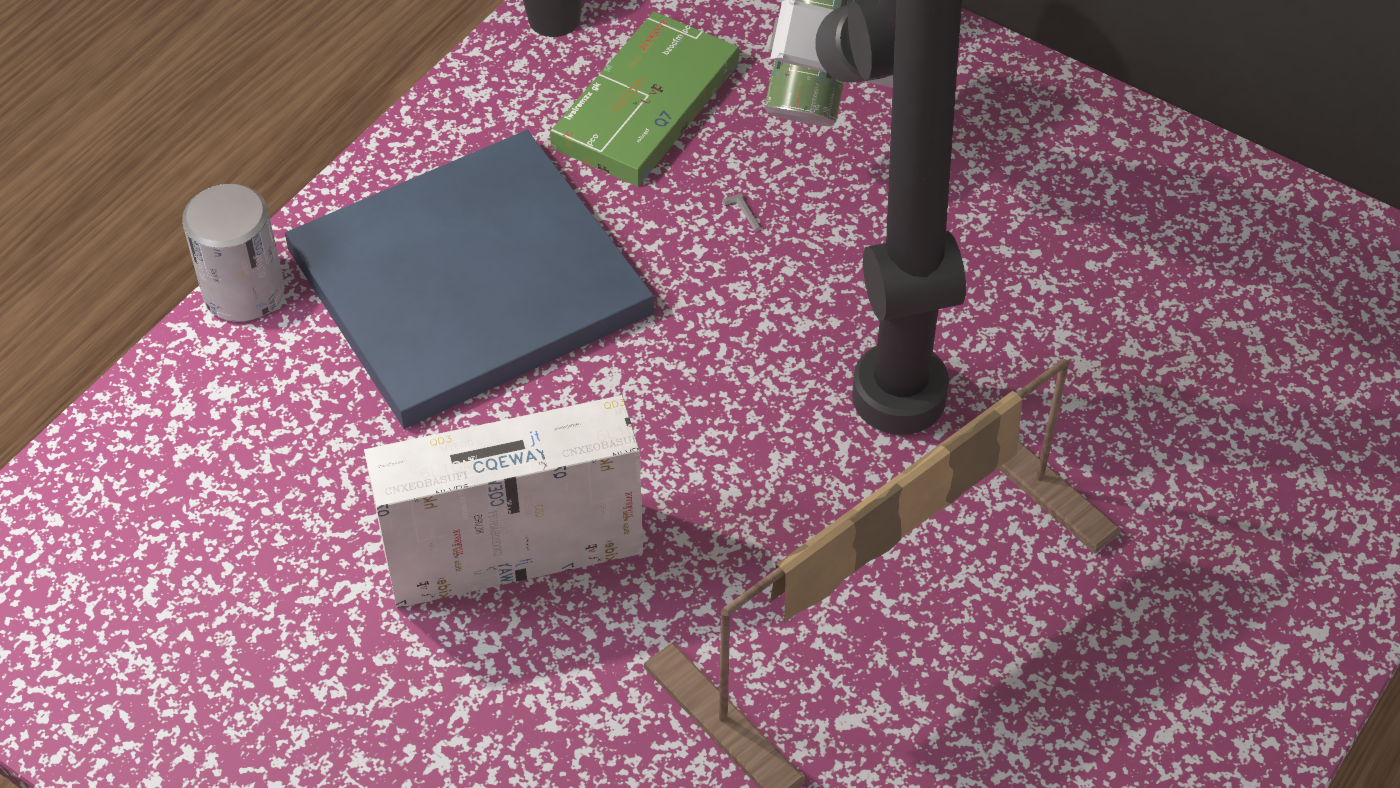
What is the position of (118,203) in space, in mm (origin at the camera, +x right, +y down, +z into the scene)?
(-819, -268, 3182)

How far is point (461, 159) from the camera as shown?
2.119 metres

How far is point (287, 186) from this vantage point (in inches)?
126.08

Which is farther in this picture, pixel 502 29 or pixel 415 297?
pixel 502 29

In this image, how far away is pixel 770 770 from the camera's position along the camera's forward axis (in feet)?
5.753

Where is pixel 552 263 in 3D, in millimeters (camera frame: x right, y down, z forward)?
(-133, -118, 2043)

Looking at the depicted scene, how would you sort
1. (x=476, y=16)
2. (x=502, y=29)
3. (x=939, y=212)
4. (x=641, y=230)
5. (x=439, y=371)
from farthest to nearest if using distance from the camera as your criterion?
1. (x=476, y=16)
2. (x=502, y=29)
3. (x=641, y=230)
4. (x=439, y=371)
5. (x=939, y=212)

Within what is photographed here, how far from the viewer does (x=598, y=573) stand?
6.153 ft

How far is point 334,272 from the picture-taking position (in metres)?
2.035

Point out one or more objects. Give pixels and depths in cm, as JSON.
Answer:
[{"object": "can", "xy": [234, 252], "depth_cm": 195.6}, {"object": "box", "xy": [644, 98], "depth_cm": 216.9}]

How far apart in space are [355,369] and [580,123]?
337mm

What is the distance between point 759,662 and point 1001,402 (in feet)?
0.945

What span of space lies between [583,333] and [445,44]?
4.836ft

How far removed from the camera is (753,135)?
7.136 ft

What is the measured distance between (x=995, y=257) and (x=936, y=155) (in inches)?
14.59

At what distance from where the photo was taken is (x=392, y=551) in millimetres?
1788

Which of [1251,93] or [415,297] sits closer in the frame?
[415,297]

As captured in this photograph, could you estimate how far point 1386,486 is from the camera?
193.1 cm
